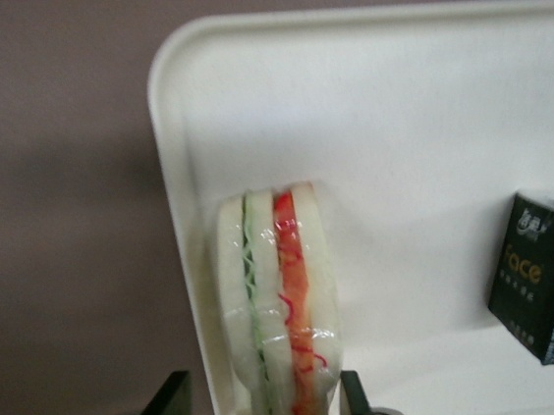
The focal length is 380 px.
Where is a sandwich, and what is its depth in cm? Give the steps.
Position in the image: (280, 323)
Edge pixels: (226, 337), (338, 324)
Size in the image = √((338 - 226)² + (337 - 324)²) = 113 px
Real size ≈ 4.6 cm
Distance from the camera = focal length · real size / size in the image = 380 · 4.6 / 113 = 15.5 cm
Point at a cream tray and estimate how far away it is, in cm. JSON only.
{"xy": [443, 147], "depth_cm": 19.8}
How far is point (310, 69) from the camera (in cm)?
18.0
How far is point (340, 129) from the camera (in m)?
0.190
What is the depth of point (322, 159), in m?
0.194
